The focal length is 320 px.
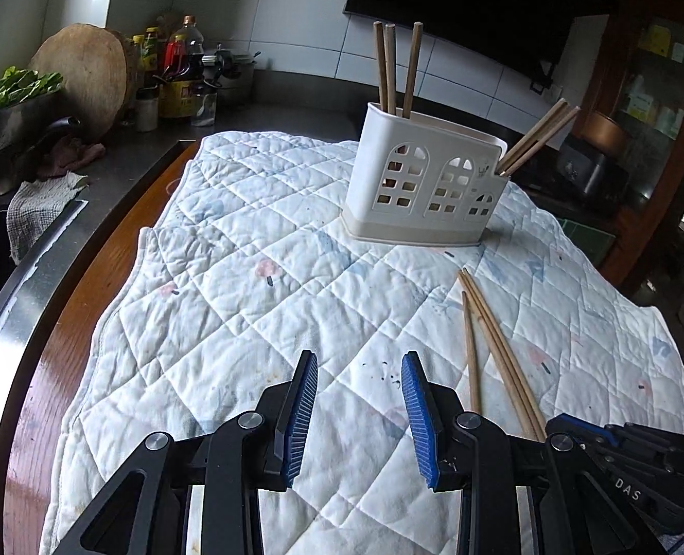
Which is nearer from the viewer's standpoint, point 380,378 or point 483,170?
point 380,378

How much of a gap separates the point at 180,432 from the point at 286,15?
117.6 centimetres

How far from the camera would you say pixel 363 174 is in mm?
310

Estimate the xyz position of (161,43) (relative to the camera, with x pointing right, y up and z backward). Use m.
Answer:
(-0.491, 0.620, -0.567)

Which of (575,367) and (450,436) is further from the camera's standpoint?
(575,367)

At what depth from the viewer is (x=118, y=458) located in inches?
5.05

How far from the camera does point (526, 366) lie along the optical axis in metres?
0.246

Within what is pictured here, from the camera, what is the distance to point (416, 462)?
17.0 centimetres

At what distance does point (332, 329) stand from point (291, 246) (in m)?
0.110

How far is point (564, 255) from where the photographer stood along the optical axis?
460mm

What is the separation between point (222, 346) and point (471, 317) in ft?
0.723

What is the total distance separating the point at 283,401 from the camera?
8.8 cm

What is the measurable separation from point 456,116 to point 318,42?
60.8 cm

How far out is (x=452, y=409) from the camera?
8.4cm

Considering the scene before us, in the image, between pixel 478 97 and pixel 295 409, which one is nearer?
pixel 295 409

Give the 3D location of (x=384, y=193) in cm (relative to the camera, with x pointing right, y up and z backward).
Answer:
(4.3, 8.6, -31.8)

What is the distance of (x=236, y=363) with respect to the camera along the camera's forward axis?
204mm
